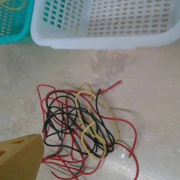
[request] does the tool need to go right to center on the white basket seen at (x=106, y=39)
[reply] no
[request] Along the approach direction, how far is the white basket seen at (x=106, y=39) past the fingertips (centimetres)?
[reply] 14 cm
